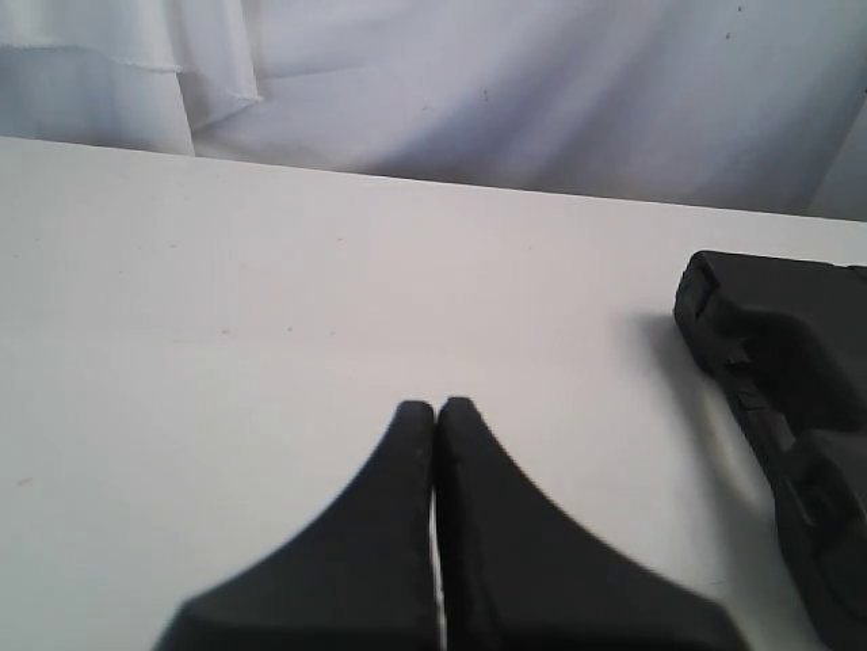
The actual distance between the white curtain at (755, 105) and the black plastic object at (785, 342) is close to 57.0 cm.
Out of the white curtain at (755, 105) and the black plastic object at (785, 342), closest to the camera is the black plastic object.
